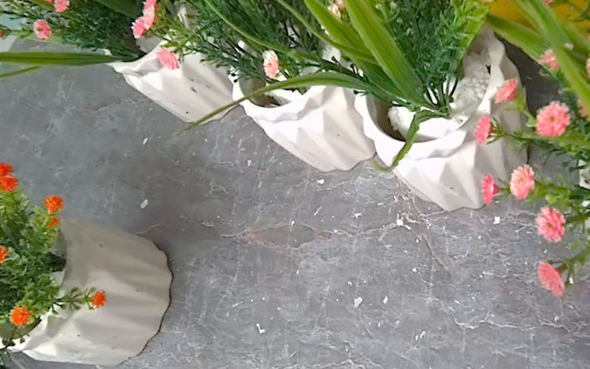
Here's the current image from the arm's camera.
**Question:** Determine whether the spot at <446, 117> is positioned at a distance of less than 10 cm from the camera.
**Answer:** no

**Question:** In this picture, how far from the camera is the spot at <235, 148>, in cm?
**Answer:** Its depth is about 43.1 cm.

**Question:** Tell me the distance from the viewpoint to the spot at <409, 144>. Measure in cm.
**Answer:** Close to 22.6 cm.

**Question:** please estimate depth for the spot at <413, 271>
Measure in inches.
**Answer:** Approximately 12.2 in.

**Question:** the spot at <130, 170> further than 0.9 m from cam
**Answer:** no

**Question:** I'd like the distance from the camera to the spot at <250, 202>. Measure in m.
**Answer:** I'd say 0.404 m.

